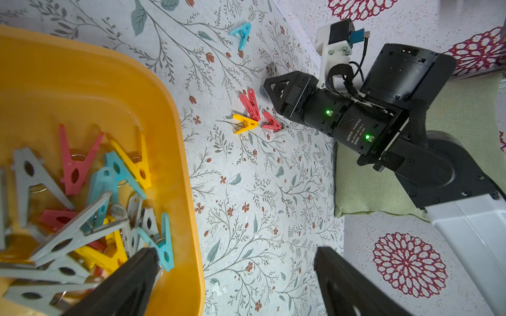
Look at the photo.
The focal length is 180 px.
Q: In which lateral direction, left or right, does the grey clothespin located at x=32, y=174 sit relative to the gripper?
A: Left.
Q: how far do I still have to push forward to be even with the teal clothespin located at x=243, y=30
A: 12.4 inches.
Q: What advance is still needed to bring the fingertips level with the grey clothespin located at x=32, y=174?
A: 2.1 inches.
